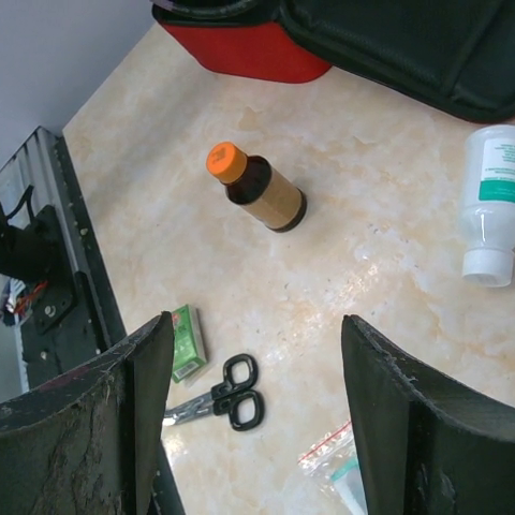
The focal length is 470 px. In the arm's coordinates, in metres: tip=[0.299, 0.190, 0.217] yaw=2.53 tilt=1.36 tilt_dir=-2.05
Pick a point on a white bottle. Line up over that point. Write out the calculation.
White bottle: at (496, 199)
Going straight down, the gripper lands at: (420, 408)
Error right in the image ≈ 0.074 m
Error up in the image ≈ 0.112 m
Image right, in the arm's axes = (cos(yaw), sin(yaw)) = (cos(2.53), sin(2.53)) = (-0.819, 0.574)
Image up, in the arm's axes = (-sin(yaw), cos(yaw)) = (-0.574, -0.819)
Move = error right × image right + error up × image up = 0.074 × (-0.819, 0.574) + 0.112 × (-0.574, -0.819) = (-0.125, -0.049) m
Target = tip + move = (0.299, 0.190) + (-0.125, -0.049) = (0.174, 0.141) m
Length of the move = √((-0.125)² + (-0.049)²) = 0.134 m
Already lined up (within 0.02 m)? 0.134 ≥ 0.02, so no
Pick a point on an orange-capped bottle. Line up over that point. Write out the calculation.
Orange-capped bottle: at (256, 191)
Going straight down, the gripper lands at: (420, 408)
Error right in the image ≈ -0.089 m
Error up in the image ≈ 0.164 m
Image right, in the arm's axes = (cos(yaw), sin(yaw)) = (cos(2.53), sin(2.53)) = (-0.819, 0.574)
Image up, in the arm's axes = (-sin(yaw), cos(yaw)) = (-0.574, -0.819)
Move = error right × image right + error up × image up = -0.089 × (-0.819, 0.574) + 0.164 × (-0.574, -0.819) = (-0.021, -0.185) m
Target = tip + move = (0.299, 0.190) + (-0.021, -0.185) = (0.278, 0.005) m
Length of the move = √((-0.021)² + (-0.185)²) = 0.186 m
Already lined up (within 0.02 m)? 0.186 ≥ 0.02, so no
